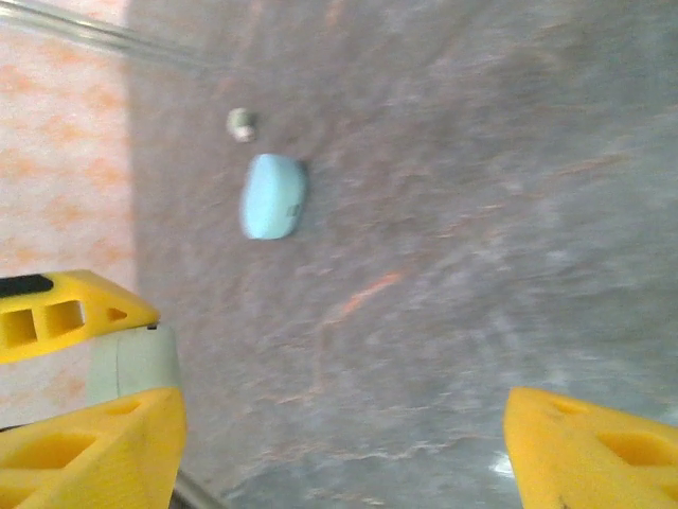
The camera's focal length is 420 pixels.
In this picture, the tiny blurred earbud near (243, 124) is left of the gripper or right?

left

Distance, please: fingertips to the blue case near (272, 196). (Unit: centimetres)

19.1 cm

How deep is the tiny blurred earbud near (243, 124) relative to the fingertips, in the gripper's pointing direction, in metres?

0.276 m

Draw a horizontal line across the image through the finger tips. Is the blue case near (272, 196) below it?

no

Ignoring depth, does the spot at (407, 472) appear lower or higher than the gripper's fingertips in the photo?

lower

